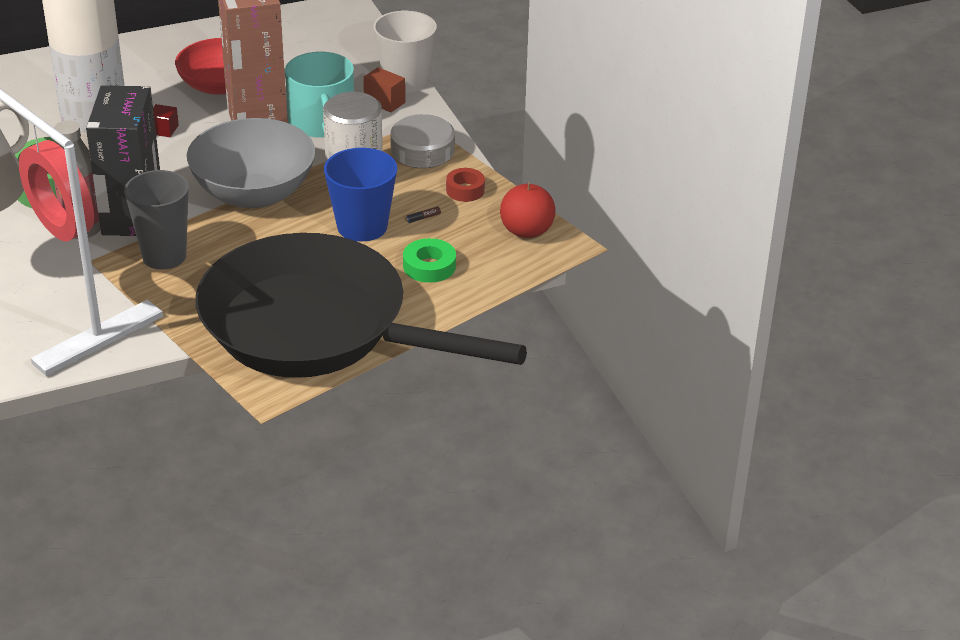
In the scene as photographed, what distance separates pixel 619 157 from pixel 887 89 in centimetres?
119.4

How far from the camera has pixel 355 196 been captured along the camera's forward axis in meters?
2.165

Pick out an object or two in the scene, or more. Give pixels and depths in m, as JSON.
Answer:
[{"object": "cup", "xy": [361, 191], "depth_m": 2.159}]

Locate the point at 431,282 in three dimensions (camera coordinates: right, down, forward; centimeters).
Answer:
(-5.9, -4.5, 216.0)

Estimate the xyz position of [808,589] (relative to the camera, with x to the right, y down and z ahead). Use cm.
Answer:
(47.7, 39.2, 259.5)

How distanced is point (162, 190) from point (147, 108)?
0.104m

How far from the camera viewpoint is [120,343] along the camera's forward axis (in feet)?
6.768

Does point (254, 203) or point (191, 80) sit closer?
point (254, 203)

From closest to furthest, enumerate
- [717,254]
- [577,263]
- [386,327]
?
[386,327] < [577,263] < [717,254]

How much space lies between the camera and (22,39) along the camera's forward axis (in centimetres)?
255.4

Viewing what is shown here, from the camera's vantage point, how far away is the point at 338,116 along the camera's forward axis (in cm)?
224.1

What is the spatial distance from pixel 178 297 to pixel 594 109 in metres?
0.855

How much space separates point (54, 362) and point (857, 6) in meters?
2.422

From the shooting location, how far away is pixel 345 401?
2895 mm

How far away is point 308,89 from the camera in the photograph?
7.737ft

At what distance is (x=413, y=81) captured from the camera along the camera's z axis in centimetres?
248.3

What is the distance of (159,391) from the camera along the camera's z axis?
290.6 centimetres

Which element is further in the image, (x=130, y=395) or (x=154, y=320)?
(x=130, y=395)
